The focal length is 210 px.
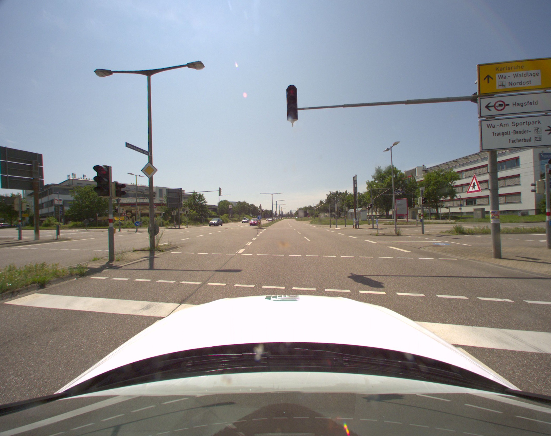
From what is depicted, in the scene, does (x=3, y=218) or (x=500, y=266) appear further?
(x=3, y=218)

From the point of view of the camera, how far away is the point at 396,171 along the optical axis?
57.4m

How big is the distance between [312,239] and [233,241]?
5433mm

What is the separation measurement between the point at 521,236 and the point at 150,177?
21501mm

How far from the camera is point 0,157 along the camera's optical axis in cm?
1453

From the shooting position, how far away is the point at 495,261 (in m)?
6.65

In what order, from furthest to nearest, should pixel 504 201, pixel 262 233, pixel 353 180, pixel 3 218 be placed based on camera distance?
pixel 3 218 > pixel 504 201 > pixel 353 180 > pixel 262 233

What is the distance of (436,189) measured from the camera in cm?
4345

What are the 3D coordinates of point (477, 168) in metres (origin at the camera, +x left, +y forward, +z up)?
(-43.05, 44.75, 10.35)

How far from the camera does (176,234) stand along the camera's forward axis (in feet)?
66.0

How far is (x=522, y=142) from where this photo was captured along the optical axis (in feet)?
22.9

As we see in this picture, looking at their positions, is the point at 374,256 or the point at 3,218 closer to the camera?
the point at 374,256

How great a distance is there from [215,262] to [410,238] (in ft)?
40.9

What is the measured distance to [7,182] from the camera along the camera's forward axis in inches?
583

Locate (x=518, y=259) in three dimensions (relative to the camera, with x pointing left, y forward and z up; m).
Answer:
(-7.90, 6.82, -1.39)

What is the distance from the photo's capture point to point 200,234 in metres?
20.5

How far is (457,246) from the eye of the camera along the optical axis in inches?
388

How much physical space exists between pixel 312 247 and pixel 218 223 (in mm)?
33273

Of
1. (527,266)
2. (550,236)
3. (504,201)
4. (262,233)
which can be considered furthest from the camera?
(504,201)

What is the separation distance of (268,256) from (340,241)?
6.42 metres

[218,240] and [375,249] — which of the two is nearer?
[375,249]

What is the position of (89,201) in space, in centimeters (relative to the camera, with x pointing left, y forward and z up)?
(4008, 4345, 321)

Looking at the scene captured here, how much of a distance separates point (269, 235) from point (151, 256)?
1104 centimetres
